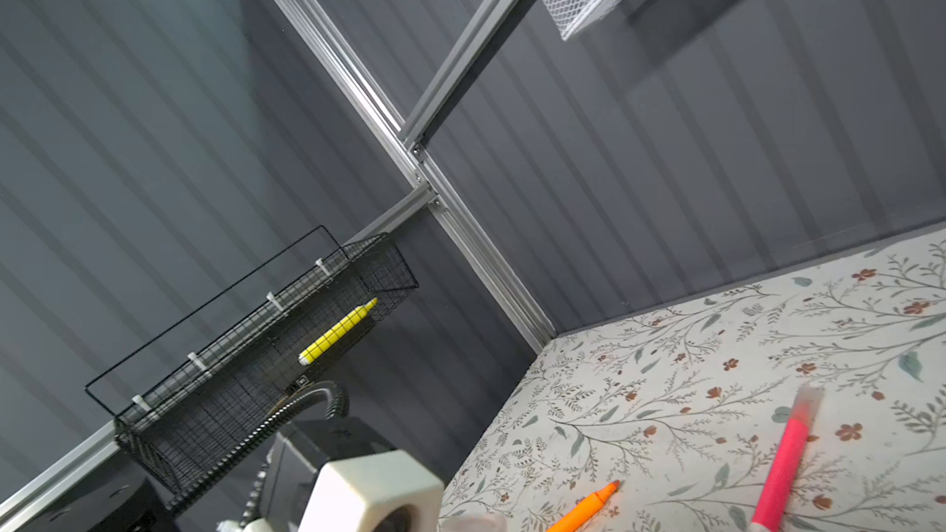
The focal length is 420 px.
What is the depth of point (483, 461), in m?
0.65
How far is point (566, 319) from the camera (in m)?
0.86
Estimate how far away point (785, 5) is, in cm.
39.9
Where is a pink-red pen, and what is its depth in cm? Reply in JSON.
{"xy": [780, 468], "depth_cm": 30.9}
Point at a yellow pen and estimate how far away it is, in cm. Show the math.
Location: (336, 333)
Edges: (300, 362), (377, 298)
Span in pixels = √((377 - 300)² + (362 - 298)²) = 100 px
Actual span ≈ 12.2 cm
Distance from the camera = focal length × actual span / span in pixels = 420 × 12.2 / 100 = 51.2 cm
